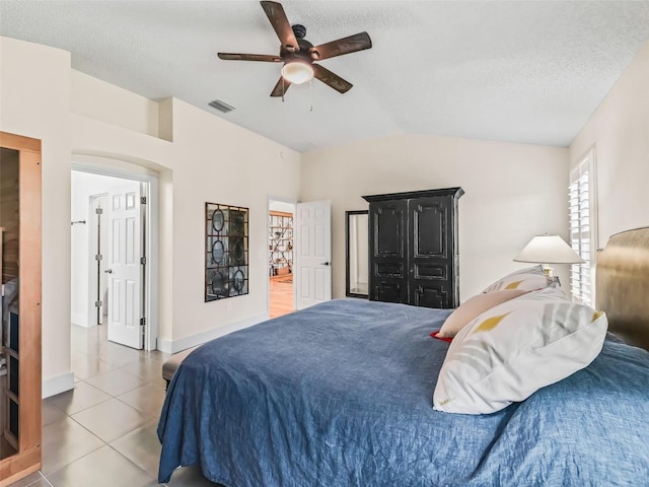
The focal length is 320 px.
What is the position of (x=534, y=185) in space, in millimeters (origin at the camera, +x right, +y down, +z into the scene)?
(2689, -745, 4152)

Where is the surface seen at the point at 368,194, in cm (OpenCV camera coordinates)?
(73, -81, 538)

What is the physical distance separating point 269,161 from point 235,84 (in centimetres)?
191

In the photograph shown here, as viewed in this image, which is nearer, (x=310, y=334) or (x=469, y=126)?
(x=310, y=334)

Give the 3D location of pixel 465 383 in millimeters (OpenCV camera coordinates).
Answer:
(461, 454, 1059)

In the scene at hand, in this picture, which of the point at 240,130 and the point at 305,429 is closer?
the point at 305,429

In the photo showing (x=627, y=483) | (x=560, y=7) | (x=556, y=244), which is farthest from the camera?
(x=556, y=244)

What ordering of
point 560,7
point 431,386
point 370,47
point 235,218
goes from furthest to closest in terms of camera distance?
point 235,218 > point 370,47 > point 560,7 > point 431,386

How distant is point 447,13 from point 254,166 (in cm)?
357

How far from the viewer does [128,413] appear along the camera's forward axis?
2469 millimetres

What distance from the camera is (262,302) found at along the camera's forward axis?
5.16 metres

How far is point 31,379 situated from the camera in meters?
1.79

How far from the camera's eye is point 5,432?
1797mm

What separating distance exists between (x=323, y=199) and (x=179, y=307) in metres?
3.03

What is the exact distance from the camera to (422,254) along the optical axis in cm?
420

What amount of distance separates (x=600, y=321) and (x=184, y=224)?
394cm

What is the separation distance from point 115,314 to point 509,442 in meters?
4.62

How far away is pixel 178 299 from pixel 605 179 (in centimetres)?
432

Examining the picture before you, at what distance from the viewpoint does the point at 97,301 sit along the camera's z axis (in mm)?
5004

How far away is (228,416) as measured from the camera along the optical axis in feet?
4.76

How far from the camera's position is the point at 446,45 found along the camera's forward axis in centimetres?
224

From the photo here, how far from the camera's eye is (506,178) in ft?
14.2

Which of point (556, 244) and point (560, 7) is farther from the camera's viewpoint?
point (556, 244)
